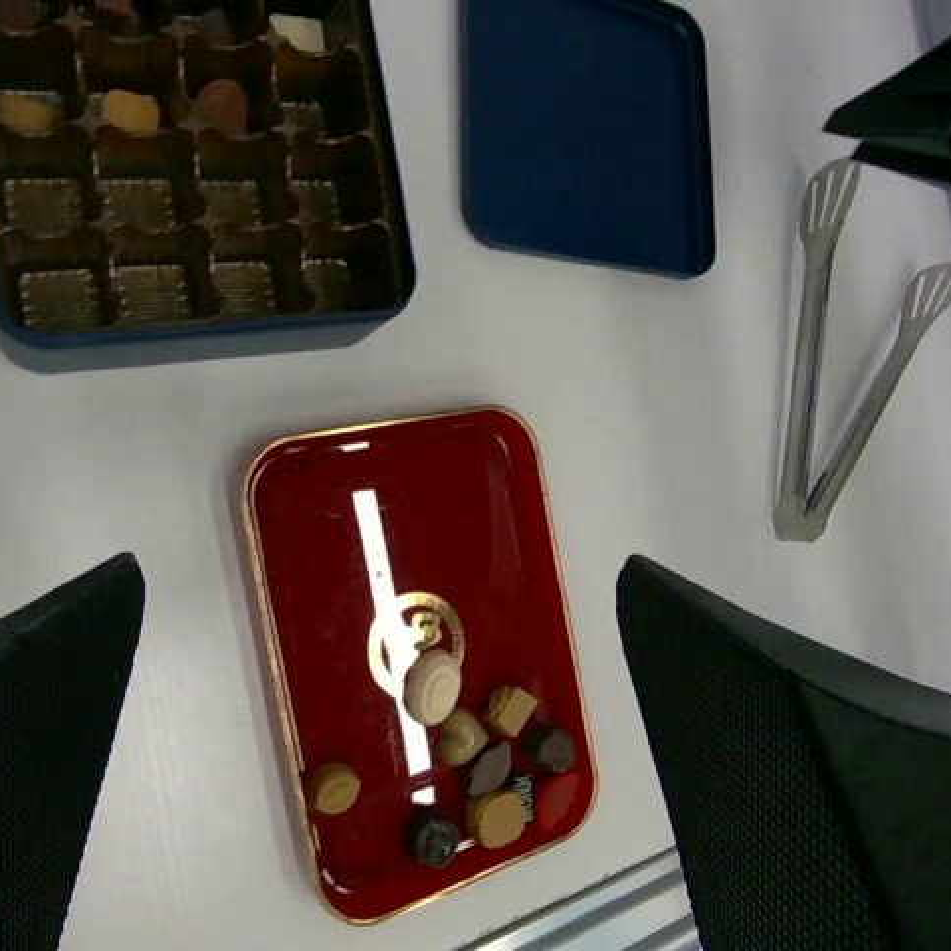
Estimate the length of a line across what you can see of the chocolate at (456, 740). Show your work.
Physical size ≈ 2.6 cm
Opposite edges: (442, 755), (477, 720)
Size in the image = √((477 - 442)² + (755 - 720)²) = 49 px
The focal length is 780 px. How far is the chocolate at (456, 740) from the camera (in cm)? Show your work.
Depth = focal length × physical size / size in the image = 780 × 2.6 / 49 = 41.4 cm
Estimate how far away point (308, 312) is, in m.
0.36
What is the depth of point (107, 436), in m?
0.36
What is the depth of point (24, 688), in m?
0.10
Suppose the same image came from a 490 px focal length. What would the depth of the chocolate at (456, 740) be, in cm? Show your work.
Depth = focal length × physical size / size in the image = 490 × 2.6 / 49 = 26.0 cm
